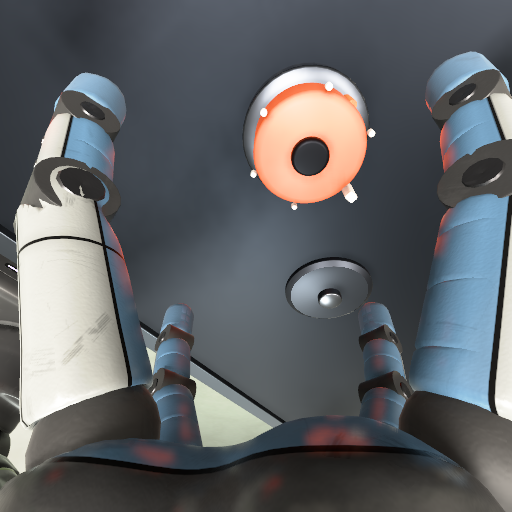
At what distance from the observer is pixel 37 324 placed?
46mm

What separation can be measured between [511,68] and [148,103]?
0.323 m

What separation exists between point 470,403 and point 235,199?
306 mm

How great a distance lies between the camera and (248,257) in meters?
0.385

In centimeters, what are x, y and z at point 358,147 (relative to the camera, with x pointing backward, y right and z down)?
(-22.9, 8.4, -8.9)

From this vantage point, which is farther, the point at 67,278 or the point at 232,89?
the point at 232,89

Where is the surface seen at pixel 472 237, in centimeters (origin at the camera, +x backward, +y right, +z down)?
(-5.1, 3.9, -0.3)

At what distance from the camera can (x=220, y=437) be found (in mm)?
3272

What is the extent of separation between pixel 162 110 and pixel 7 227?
0.274m

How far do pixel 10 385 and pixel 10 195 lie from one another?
0.958ft

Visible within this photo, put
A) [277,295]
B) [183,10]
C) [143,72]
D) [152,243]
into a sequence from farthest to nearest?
[277,295] → [152,243] → [143,72] → [183,10]

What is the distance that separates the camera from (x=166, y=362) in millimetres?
136

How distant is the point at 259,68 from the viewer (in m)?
0.244

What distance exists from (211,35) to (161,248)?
0.246 m

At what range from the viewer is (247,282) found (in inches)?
16.41

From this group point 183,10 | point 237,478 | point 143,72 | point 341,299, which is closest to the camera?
point 237,478

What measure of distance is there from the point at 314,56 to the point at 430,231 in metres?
0.245

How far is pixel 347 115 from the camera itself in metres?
0.214

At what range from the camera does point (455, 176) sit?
62 mm

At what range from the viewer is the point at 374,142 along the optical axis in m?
0.281

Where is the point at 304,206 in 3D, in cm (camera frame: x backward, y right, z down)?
(-33.1, 5.8, -5.9)

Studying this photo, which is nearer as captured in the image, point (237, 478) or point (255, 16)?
point (237, 478)

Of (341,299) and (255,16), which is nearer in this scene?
(255,16)
